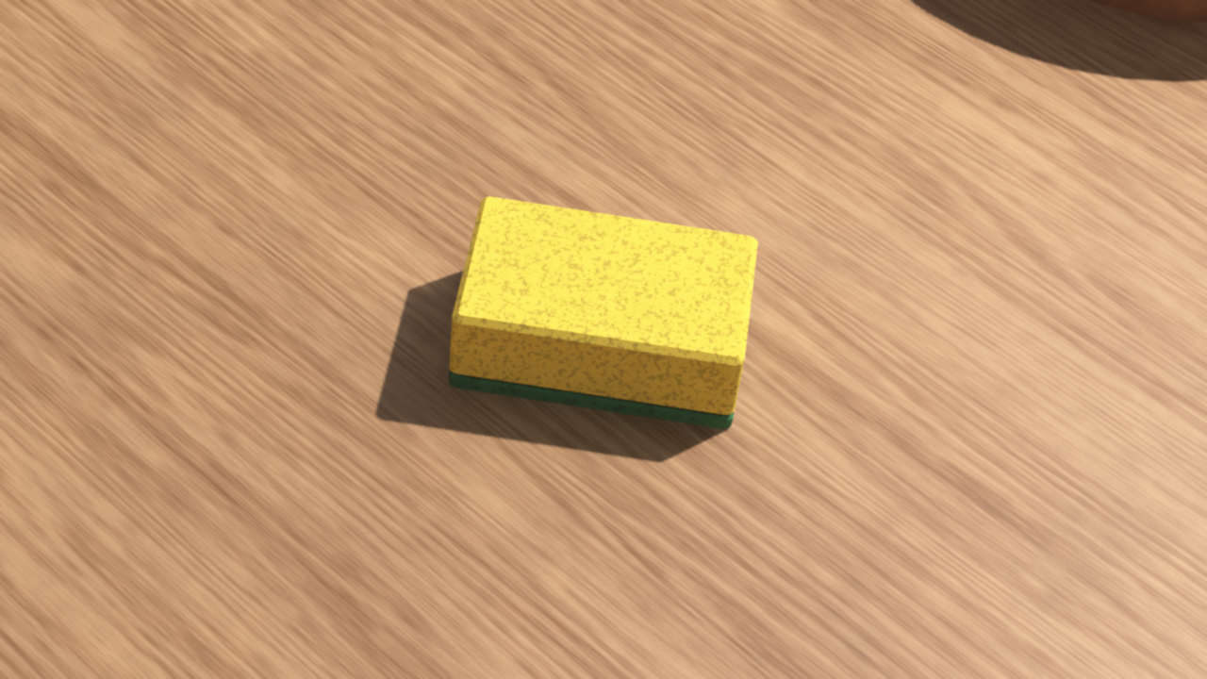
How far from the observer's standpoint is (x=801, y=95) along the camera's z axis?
887mm

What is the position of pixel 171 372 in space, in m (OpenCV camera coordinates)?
(-0.143, 0.011, 0.757)

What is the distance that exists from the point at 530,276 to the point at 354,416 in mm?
74

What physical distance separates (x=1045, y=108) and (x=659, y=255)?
0.684 feet

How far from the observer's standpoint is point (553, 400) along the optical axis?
0.760 m

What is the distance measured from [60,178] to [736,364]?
258 millimetres

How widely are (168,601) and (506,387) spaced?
0.135 metres

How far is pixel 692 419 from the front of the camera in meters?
0.758

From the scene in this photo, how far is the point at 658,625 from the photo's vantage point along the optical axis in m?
0.701

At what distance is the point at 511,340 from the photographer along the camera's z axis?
0.743m

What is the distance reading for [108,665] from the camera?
0.673 m

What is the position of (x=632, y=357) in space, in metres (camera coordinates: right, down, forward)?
(0.009, 0.006, 0.741)

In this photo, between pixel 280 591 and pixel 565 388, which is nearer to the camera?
pixel 280 591

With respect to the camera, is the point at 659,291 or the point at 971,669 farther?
the point at 659,291

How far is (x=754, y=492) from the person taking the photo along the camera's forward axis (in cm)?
74.3

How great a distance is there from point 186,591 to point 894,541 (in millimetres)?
223

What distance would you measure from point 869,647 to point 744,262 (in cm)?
14.2

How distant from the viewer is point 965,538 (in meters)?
0.737

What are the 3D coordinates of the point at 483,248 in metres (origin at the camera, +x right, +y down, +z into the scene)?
(-0.040, -0.030, 0.763)

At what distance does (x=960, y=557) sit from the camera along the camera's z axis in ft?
2.398
